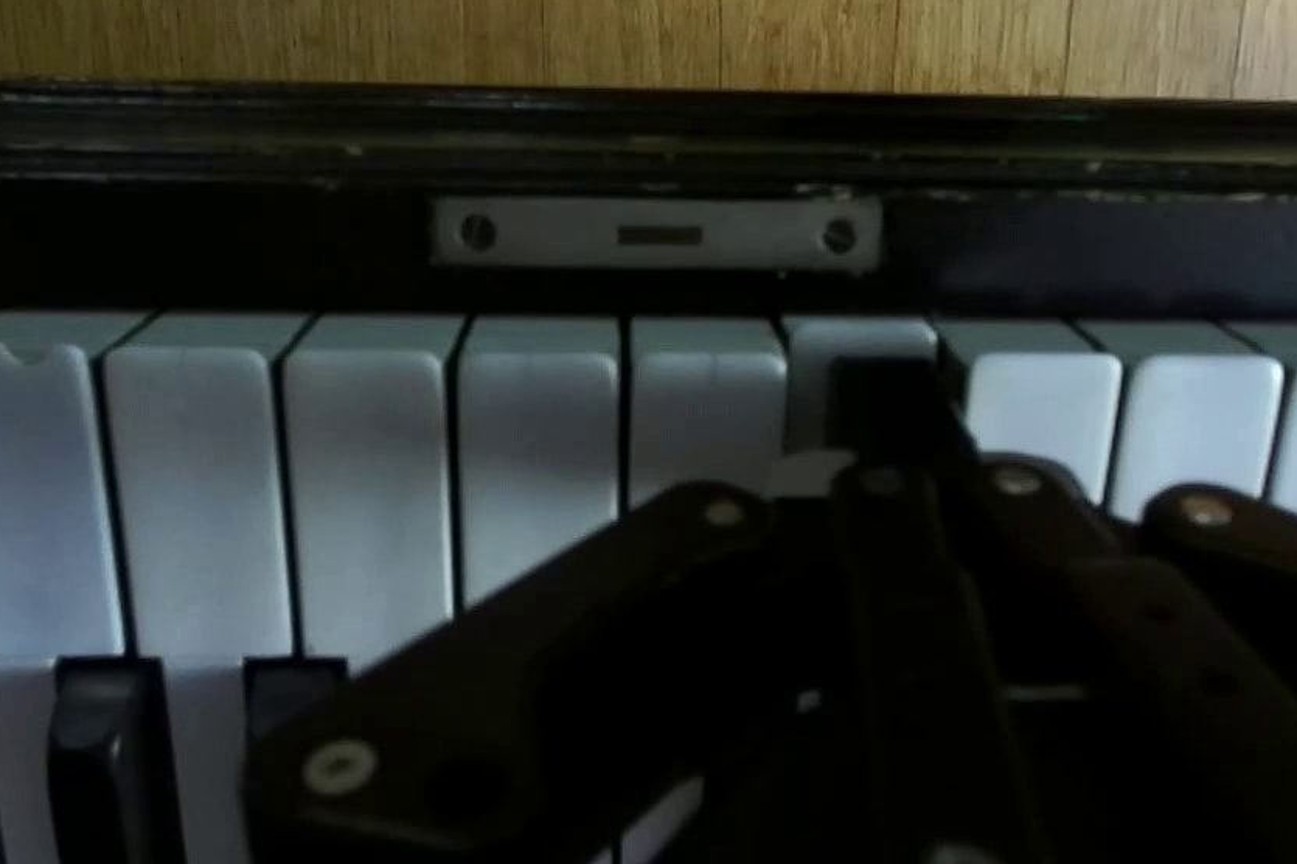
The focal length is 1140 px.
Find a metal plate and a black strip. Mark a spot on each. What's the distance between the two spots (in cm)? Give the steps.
Metal plate: at (660, 213), depth ~ 17.2 cm
Black strip: at (1220, 250), depth ~ 17.8 cm
Gap in the image plane ~ 8.7 cm
Depth gap = 17.8 - 17.2 = 0.6 cm
Total distance = sqrt(gap in the image plane**2 + depth gap**2) = sqrt(8.7**2 + 0.6**2) = 8.7 cm
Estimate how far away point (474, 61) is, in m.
0.858
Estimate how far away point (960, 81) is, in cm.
88.7
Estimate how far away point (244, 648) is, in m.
0.166
